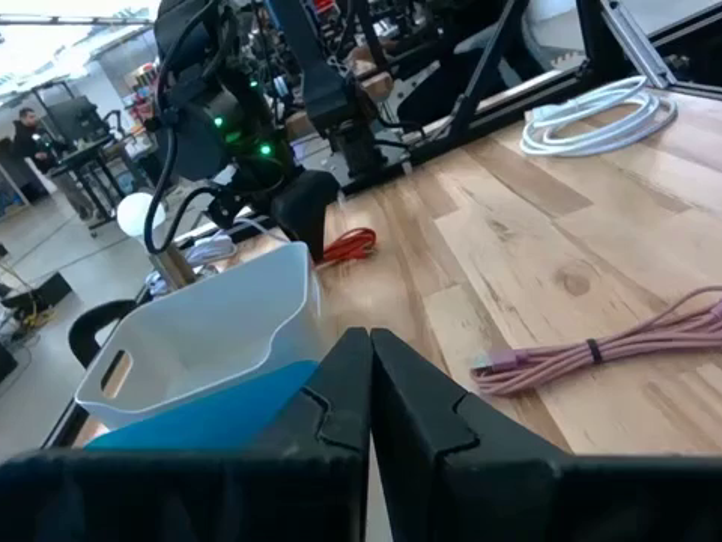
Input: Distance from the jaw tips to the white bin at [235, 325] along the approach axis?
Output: 35.2cm
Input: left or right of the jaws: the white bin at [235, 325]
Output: Left
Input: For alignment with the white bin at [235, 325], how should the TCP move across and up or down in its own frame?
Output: Left: 10.5cm; down: 16.2cm
